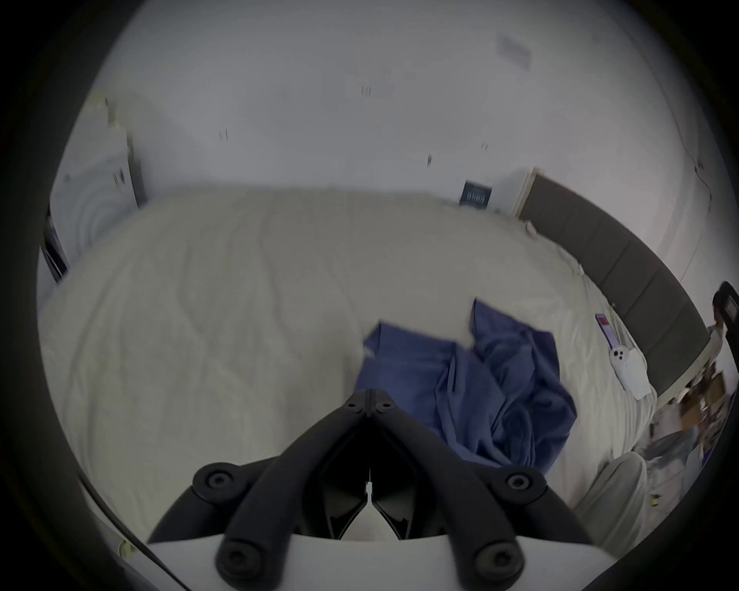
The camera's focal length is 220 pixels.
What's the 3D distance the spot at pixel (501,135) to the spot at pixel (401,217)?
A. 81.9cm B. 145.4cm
A
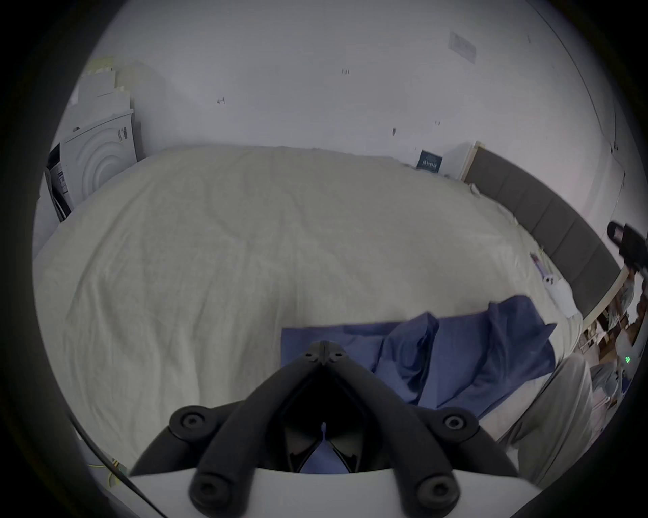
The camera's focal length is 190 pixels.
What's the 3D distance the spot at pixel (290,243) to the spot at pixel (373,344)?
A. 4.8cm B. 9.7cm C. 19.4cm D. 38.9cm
C
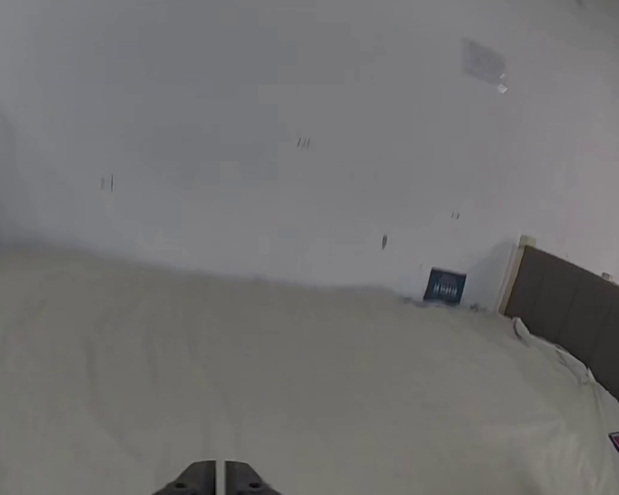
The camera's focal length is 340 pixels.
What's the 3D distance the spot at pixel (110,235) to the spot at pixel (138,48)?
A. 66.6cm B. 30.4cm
A
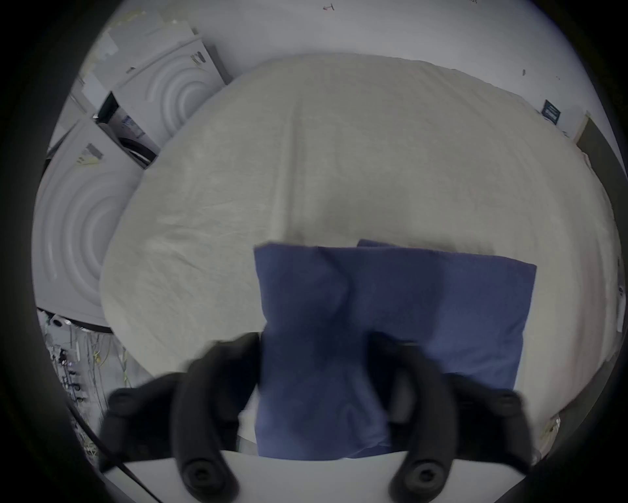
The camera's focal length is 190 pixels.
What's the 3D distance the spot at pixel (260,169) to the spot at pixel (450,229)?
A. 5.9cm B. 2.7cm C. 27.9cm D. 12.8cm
C
